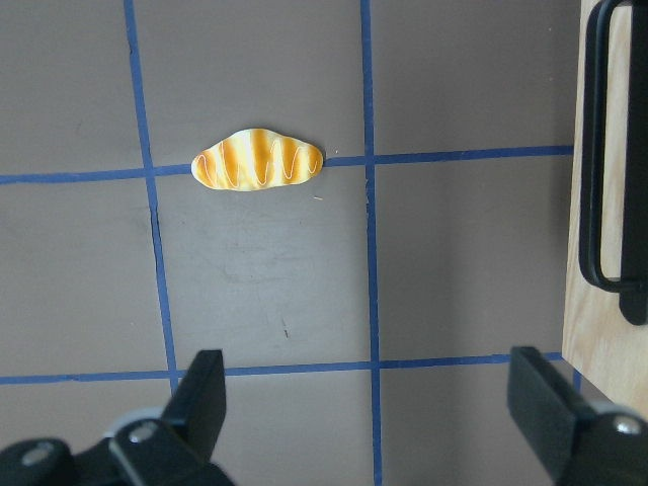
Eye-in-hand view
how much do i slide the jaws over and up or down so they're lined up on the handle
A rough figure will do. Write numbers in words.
Fourteen centimetres right; thirteen centimetres up.
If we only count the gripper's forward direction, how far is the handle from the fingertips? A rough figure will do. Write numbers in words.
Fifteen centimetres.
